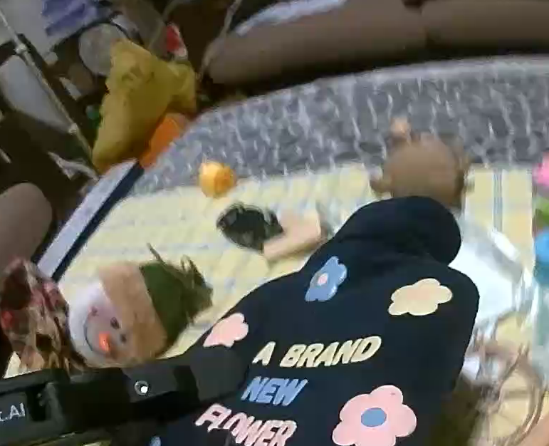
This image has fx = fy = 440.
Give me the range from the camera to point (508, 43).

83.4 centimetres.

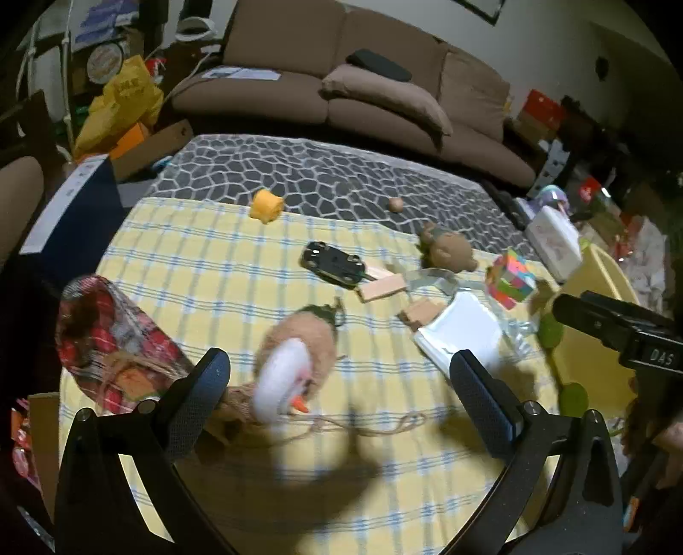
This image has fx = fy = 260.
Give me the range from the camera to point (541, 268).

44.4 centimetres.

